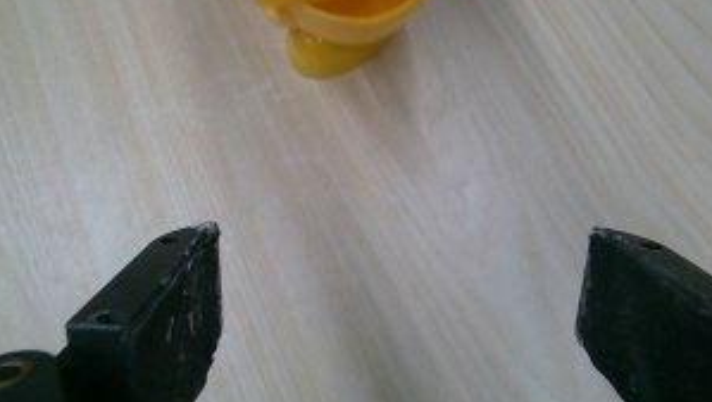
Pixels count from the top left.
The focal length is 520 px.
(1) which is deeper the point at (698, 296) or the point at (544, 329)
Solution: the point at (544, 329)
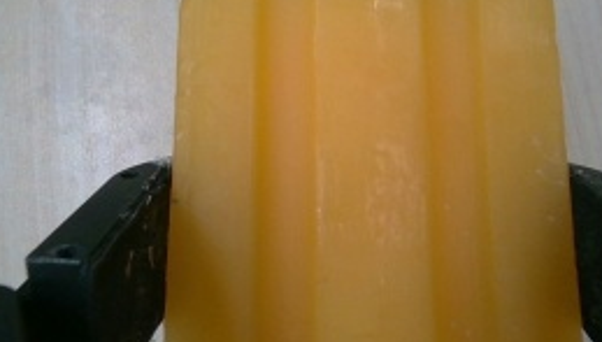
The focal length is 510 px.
(2) which is deeper the point at (568, 5) or the point at (486, 196)
Solution: the point at (568, 5)
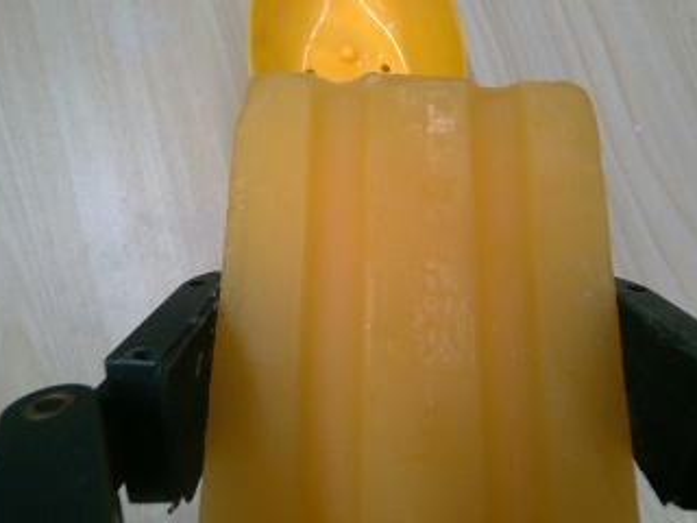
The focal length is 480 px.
(3) which is deeper the soft block seen at (412, 317) or the point at (669, 123)
Solution: the point at (669, 123)
